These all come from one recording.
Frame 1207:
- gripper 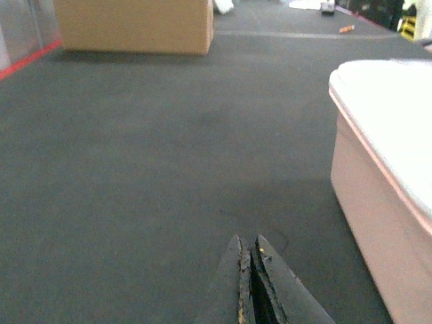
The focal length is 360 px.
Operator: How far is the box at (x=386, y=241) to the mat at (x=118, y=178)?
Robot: About 0.355 meters
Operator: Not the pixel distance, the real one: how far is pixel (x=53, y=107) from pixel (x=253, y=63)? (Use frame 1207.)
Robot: About 0.572 meters
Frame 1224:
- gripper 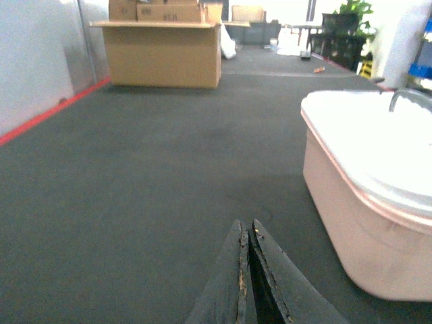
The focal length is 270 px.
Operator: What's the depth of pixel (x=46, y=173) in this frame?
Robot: About 0.552 meters
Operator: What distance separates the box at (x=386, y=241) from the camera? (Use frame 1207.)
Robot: About 0.303 meters
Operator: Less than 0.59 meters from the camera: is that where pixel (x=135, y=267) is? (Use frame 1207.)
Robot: Yes
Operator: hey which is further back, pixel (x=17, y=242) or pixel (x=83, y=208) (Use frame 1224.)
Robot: Pixel (x=83, y=208)
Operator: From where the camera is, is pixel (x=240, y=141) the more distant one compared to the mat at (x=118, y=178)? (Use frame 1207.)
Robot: Yes
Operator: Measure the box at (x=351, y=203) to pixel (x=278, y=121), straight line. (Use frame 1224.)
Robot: About 0.575 meters
